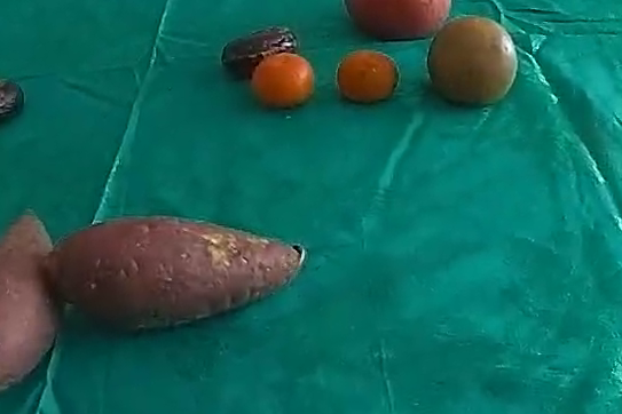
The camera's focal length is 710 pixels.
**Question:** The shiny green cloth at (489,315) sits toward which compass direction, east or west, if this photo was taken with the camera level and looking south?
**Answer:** West

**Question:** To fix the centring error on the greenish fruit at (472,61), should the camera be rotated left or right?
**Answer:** Right

